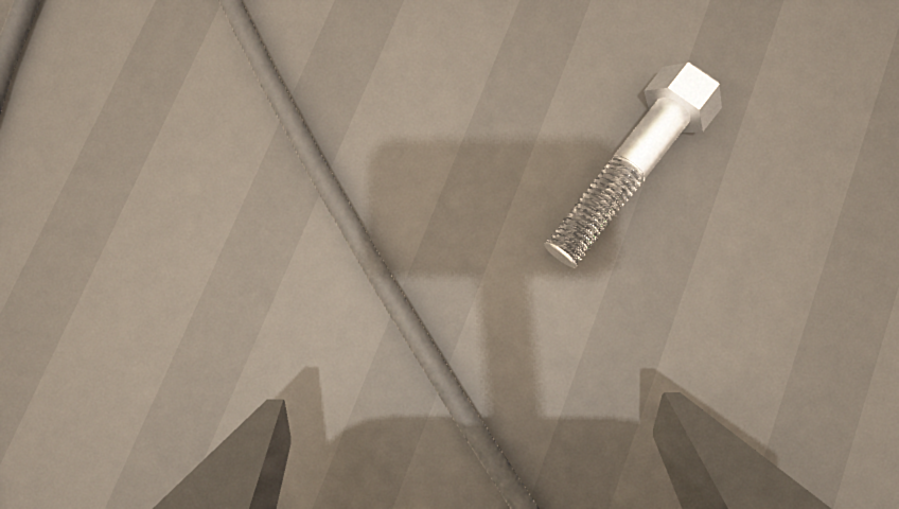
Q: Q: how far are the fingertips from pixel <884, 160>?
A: around 15.0 centimeters
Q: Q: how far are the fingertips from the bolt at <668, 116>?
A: around 10.2 centimeters
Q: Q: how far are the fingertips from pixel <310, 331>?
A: around 6.1 centimeters
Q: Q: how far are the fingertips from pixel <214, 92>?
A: around 13.5 centimeters
